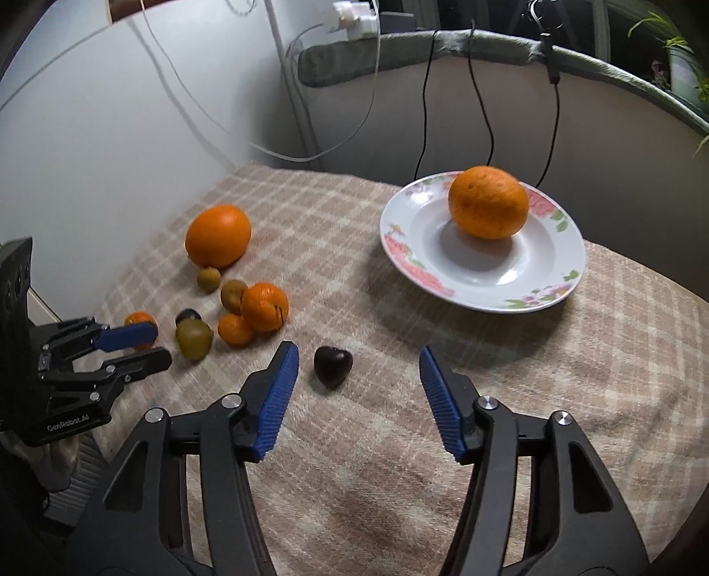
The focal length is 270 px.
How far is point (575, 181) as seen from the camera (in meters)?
0.272

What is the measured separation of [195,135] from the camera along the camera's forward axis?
1.172 ft

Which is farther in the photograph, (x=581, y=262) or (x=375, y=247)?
(x=375, y=247)

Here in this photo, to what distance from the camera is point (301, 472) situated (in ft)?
0.420

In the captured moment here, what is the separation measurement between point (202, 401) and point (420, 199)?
25.7 cm

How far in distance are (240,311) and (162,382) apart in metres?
0.103

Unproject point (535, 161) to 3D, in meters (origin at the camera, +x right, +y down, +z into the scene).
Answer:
(0.252, -0.166, 0.297)

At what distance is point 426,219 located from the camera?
0.799 feet

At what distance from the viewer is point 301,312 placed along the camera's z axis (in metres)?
0.213

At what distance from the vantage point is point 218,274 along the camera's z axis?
24.7cm

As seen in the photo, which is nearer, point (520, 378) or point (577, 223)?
point (520, 378)

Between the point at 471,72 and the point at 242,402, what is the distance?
39.6 cm

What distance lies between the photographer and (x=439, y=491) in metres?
0.109

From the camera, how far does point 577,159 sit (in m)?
0.251

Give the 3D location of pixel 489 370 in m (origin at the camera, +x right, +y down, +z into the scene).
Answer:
(0.086, 0.058, 0.154)

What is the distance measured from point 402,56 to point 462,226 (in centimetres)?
29.8

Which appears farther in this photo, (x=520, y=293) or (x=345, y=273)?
(x=345, y=273)

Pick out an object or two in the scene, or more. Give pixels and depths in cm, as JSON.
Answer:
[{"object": "lone dark cherry", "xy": [333, 364], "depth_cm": 16.1}]
